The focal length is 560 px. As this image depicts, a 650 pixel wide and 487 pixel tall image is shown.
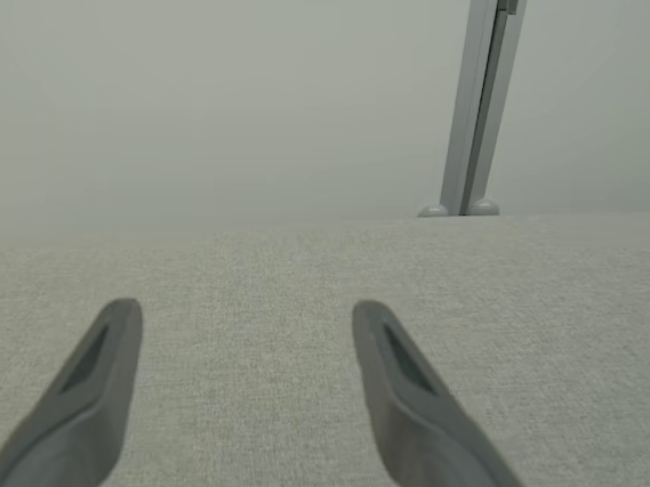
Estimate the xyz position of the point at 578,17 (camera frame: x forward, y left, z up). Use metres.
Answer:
(0.680, -0.287, 0.257)

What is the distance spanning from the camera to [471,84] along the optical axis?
2.278ft

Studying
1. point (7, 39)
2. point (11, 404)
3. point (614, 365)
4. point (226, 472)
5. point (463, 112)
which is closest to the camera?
point (226, 472)

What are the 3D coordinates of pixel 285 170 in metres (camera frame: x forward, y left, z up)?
(0.710, 0.052, 0.092)

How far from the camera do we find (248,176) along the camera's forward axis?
71.0 centimetres

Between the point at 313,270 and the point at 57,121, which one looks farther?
the point at 57,121

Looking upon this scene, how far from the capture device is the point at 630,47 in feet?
2.300

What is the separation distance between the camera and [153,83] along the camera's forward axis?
0.645 m

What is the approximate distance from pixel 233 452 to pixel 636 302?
23.8 cm

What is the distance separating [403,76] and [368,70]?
4.3 centimetres

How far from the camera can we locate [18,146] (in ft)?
2.172

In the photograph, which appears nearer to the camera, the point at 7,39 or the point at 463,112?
the point at 7,39

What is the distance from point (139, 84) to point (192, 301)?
417mm

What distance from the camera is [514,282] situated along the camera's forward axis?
1.119 feet

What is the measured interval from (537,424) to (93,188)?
0.617 meters

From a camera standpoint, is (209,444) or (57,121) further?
(57,121)

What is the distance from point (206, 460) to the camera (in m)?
0.217

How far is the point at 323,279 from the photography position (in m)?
0.342

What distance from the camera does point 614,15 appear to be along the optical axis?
68.3 centimetres

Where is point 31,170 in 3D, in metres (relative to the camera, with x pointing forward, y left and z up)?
(0.678, 0.372, 0.094)

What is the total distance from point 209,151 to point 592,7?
0.469 meters

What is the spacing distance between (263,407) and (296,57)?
0.496 m

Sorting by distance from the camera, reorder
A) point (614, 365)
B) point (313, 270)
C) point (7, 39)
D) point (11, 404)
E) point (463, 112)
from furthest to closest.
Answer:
point (463, 112), point (7, 39), point (313, 270), point (614, 365), point (11, 404)
